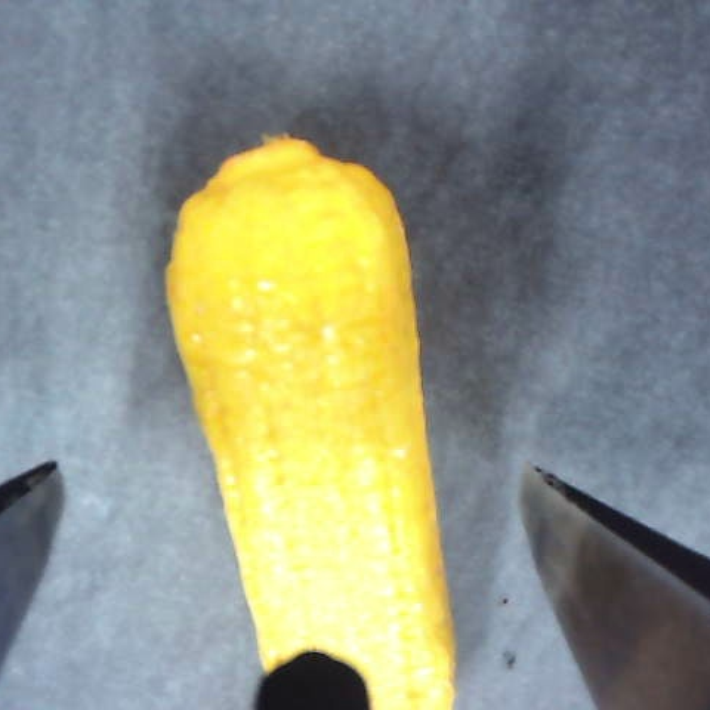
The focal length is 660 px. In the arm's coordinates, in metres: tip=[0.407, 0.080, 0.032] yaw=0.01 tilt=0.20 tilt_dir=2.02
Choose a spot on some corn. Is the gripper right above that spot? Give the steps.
Corn: pixel (315, 444)
Where the gripper would land: (304, 481)
Offset right in the image ~ 0.003 m
Offset up in the image ~ 0.015 m
Image right, in the arm's axes = (cos(yaw), sin(yaw)) = (cos(0.01), sin(0.01)) = (1.000, 0.010)
Image up, in the arm's axes = (-sin(yaw), cos(yaw)) = (-0.010, 1.000)
Move = offset right * image right + offset up * image up = 0.003 * (1.000, 0.010) + 0.015 * (-0.010, 1.000) = (0.003, 0.015) m
New position = tip + move = (0.407, 0.080) + (0.003, 0.015) = (0.410, 0.095) m
Distance to move = sqrt(0.003**2 + 0.015**2) = 0.015 m
Lined up (within 0.02 m)? 0.015 < 0.02, so yes
